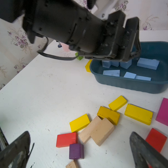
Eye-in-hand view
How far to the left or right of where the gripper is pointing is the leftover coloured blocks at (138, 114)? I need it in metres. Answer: Right: 0.150 metres.
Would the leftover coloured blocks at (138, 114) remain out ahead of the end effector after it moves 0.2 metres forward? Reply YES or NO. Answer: NO.
